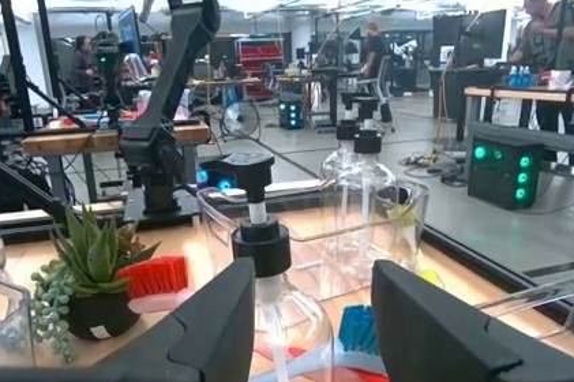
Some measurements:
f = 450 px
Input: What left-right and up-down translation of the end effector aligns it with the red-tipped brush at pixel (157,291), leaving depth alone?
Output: Left: 0.110 metres and down: 0.150 metres.
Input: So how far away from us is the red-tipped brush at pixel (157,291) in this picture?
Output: 0.394 metres.
